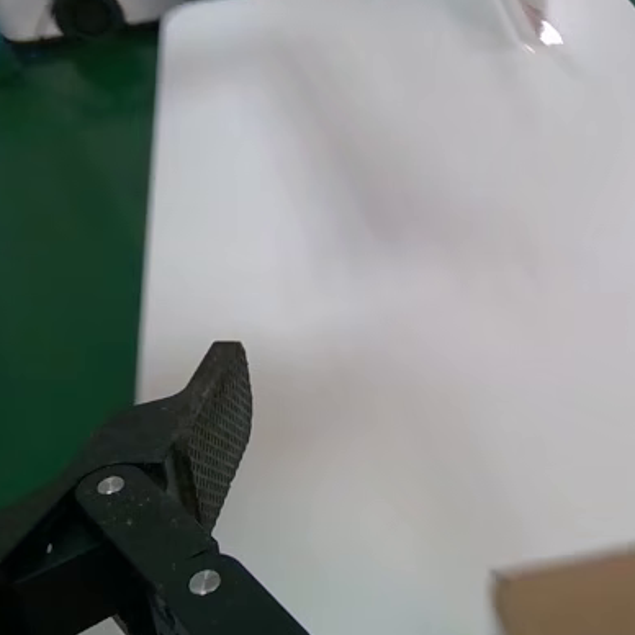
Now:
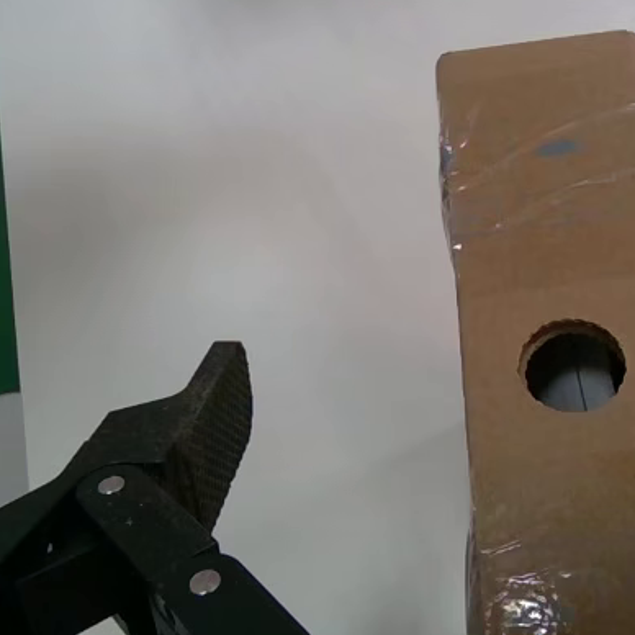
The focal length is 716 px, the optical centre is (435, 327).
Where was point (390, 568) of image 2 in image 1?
out of view
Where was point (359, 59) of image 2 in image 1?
[473, 323]
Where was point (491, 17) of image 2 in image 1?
[601, 304]
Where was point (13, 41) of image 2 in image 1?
[164, 238]
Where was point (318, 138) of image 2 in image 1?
[425, 396]
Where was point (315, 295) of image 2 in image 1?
[402, 564]
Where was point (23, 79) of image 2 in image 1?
[166, 278]
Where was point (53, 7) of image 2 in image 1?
[203, 211]
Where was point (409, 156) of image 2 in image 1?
[509, 434]
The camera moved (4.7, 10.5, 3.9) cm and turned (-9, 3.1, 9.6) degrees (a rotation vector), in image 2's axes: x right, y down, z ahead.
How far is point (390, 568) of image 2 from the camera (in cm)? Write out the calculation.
Match in image 1: out of view, so can't triangulate
Depth by eye ≈ 36.5 cm
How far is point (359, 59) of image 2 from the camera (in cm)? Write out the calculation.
Match in image 1: (473, 323)
Lens distortion: small
Corrected for the turn = (473, 323) rotated by (9, -3.1, -9.6) degrees = (424, 207)
Shift in y = 207 - 59 = 148 px
Pixels from centre = 207 - 327 = -120 px
Depth = (focal length × move down - pixels from centre × move ahead) / shift = (716 × 10.5 - (-120) × 3.9) / 148 = (7518 - (-468)) / 148 = 7986 / 148 = 54.0 cm
